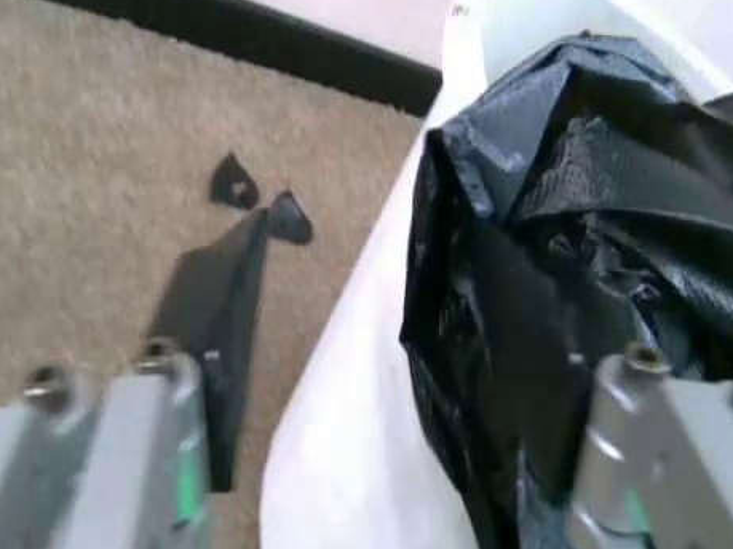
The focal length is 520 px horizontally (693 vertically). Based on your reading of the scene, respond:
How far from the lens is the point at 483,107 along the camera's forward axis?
15.0 cm

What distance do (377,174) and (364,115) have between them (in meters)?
0.068

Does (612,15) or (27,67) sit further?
(27,67)

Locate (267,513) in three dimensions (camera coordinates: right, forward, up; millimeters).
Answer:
(-62, 322, -112)

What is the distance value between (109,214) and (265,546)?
0.715ft

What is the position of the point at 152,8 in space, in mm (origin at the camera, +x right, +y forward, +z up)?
(-204, 470, 190)

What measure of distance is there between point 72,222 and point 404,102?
398 mm

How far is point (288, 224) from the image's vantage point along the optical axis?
1.537 feet

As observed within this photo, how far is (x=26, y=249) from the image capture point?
1.104 feet

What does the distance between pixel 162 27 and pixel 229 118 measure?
0.315ft

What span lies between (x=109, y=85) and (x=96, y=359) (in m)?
0.201

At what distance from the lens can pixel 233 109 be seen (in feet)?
1.625

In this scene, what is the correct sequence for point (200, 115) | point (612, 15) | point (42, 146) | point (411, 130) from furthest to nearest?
point (411, 130), point (200, 115), point (42, 146), point (612, 15)

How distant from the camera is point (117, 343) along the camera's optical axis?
0.343 meters

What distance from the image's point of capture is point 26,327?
1.038ft

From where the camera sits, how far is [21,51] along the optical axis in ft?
1.312

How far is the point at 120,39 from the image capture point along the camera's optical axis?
461mm

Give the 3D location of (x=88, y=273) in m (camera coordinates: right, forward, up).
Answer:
(-0.197, 0.352, 0.000)

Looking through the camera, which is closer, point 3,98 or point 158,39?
point 3,98

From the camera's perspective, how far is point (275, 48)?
53.5 cm

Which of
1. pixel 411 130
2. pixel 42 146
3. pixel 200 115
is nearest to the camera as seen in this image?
pixel 42 146

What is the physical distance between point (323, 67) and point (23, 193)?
0.322m

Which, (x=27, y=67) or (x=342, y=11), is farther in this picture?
(x=342, y=11)
